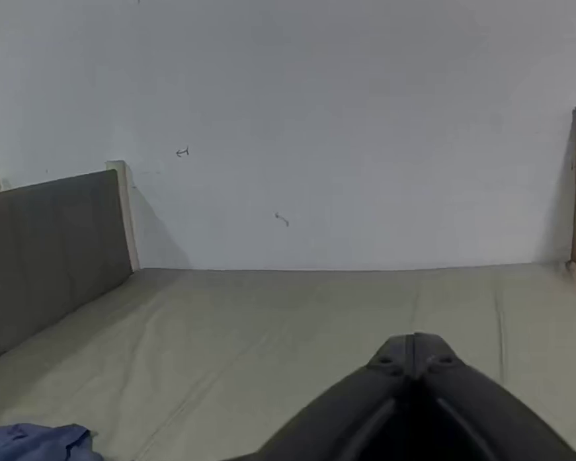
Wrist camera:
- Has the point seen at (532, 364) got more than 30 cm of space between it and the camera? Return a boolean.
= true
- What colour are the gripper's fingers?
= The gripper's fingers are black.
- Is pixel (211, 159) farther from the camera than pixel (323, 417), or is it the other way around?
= pixel (211, 159)
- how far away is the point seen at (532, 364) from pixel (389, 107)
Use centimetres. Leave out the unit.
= 77.2
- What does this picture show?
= It shows a gripper's view over a mostly empty, cloth-covered surface in front of a plain wall, with some blue fabric at the lower left.
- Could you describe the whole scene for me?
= A broad, pale, slightly wrinkled fabric-like surface stretches back to a plain wall with a couple of small dark marks on it. A dark grey panel with a light post at its end stands along the left side, and a bit of crumpled blue cloth lies in the lower left corner. Dark gripper fingers reach in from the bottom of the view.
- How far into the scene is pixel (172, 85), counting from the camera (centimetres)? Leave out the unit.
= 117.1
